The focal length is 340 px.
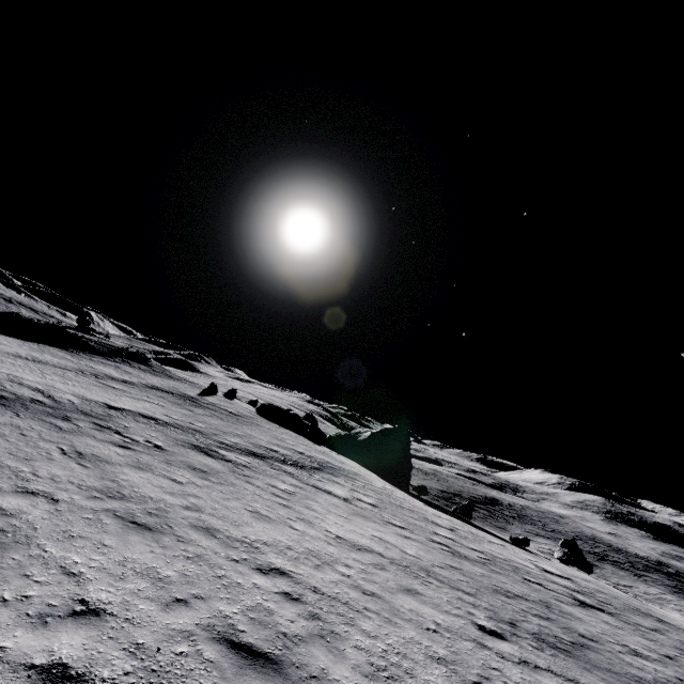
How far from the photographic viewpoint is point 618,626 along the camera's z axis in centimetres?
1242

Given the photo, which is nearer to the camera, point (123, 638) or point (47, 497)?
point (123, 638)

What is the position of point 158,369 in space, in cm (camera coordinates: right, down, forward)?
(-2547, 379, 4753)

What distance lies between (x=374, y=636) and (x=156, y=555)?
4.69 m

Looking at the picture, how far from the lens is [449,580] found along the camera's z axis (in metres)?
11.3

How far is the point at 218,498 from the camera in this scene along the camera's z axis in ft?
36.7

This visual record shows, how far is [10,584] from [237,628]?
3417 mm

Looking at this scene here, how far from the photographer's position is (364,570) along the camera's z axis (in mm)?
9773

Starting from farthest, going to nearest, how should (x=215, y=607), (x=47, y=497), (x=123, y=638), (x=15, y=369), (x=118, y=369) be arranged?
(x=118, y=369), (x=15, y=369), (x=47, y=497), (x=215, y=607), (x=123, y=638)

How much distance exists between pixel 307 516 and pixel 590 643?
9.36 m

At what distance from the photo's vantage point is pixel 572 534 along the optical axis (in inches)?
2457

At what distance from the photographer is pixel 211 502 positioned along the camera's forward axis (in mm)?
10617

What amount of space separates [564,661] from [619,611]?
28.6 feet

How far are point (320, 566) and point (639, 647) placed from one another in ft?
37.3

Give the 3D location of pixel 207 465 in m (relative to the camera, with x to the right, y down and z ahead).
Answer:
(-5.67, 5.22, 14.45)

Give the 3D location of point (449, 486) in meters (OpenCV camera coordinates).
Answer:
(22.63, 30.51, 72.06)

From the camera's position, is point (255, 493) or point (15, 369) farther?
point (15, 369)

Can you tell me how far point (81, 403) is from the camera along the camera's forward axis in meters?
17.3

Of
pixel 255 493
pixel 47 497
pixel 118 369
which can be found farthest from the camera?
pixel 118 369

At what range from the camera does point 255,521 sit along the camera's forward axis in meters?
10.5

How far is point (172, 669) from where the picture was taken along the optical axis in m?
4.55

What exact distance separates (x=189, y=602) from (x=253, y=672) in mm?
1694

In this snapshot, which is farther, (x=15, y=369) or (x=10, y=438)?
(x=15, y=369)
